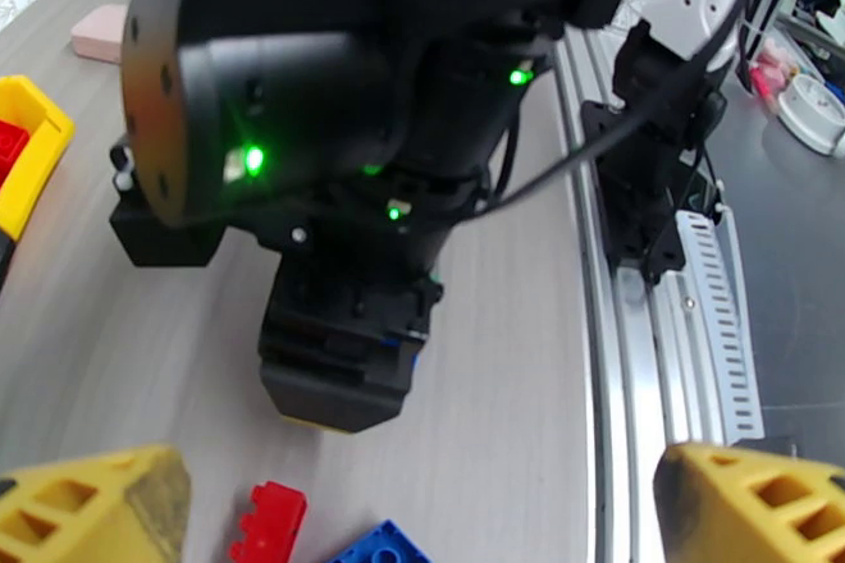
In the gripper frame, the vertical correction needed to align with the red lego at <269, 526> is 5.2 in down.
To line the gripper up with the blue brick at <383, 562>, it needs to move 0.6 in left.
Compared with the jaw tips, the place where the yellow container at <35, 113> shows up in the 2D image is higher.
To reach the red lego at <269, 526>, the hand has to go left.
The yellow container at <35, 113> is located 15.9 in from the end effector's fingertips.
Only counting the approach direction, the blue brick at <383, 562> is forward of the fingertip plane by 2.4 in.
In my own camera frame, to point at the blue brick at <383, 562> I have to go down.
